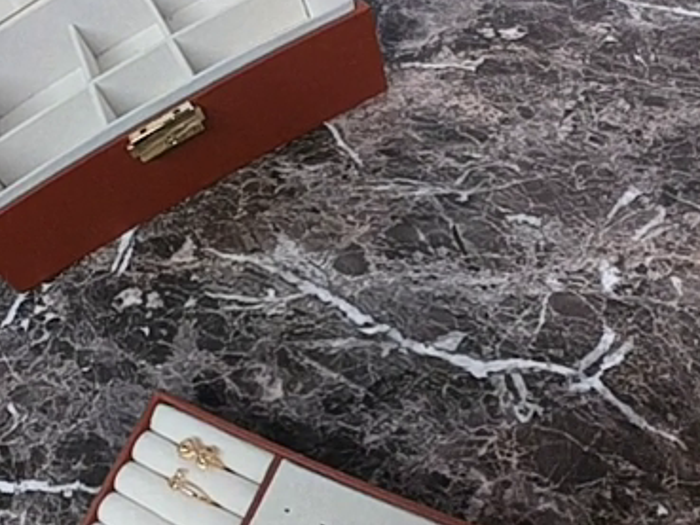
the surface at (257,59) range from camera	29.4 centimeters
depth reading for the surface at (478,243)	28.7 centimeters
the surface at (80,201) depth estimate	29.9 centimeters
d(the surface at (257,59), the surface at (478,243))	13.3 centimeters
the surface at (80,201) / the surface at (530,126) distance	22.7 centimeters
